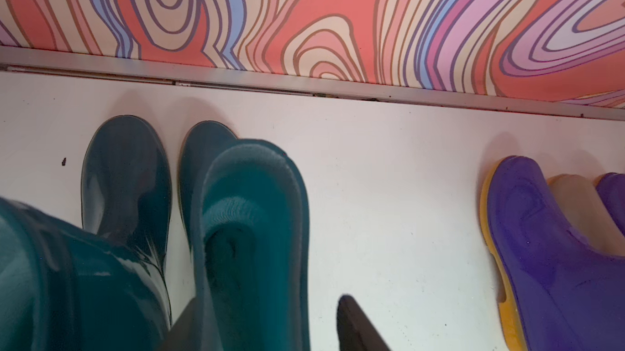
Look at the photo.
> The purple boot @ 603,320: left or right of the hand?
right
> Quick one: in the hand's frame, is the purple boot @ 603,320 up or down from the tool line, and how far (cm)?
down by 19
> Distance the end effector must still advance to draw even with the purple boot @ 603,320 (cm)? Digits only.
13
